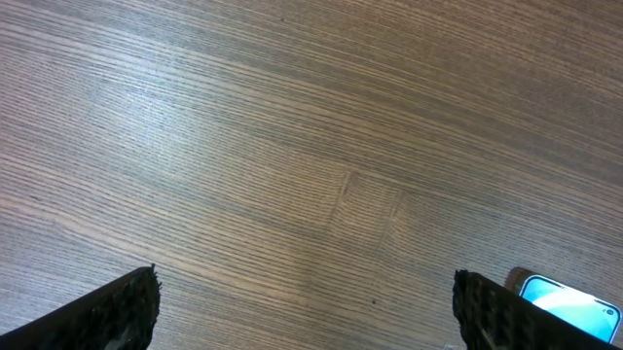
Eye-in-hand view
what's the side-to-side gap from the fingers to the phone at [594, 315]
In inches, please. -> That's 7.5 inches right.
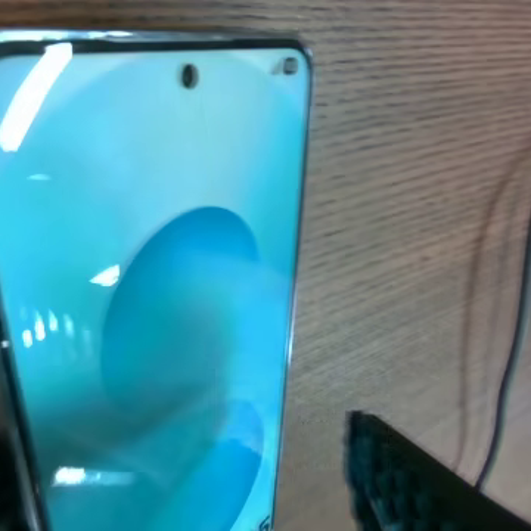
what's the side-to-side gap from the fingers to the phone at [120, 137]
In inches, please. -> That's 0.4 inches left.
